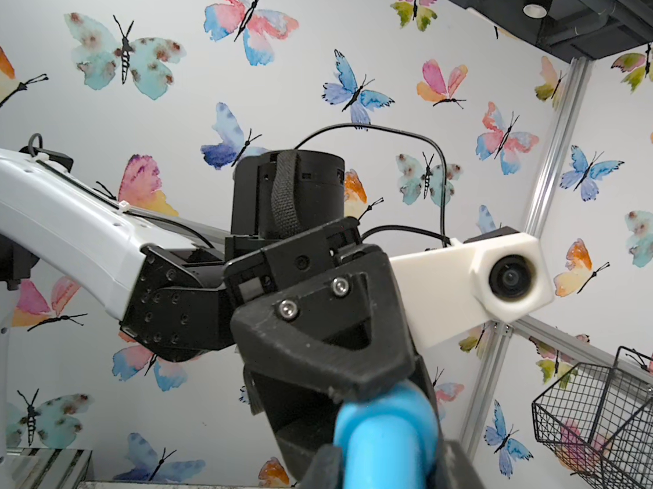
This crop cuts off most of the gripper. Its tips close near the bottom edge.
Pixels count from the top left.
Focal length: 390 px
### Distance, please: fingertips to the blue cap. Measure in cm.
2.2

